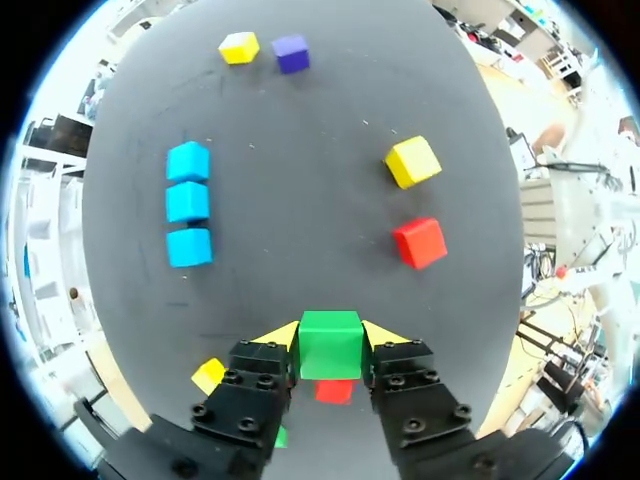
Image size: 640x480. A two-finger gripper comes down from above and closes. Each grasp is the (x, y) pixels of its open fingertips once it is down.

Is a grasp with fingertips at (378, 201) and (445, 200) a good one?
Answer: No

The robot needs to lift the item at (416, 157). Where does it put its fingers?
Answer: [[389, 206], [420, 131]]

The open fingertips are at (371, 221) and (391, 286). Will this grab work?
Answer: No

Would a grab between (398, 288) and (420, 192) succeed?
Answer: Yes

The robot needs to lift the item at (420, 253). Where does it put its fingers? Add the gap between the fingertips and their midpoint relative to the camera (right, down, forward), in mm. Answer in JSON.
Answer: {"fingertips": [[406, 207], [426, 270]], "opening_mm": 58, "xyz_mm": [76, -4, 170]}

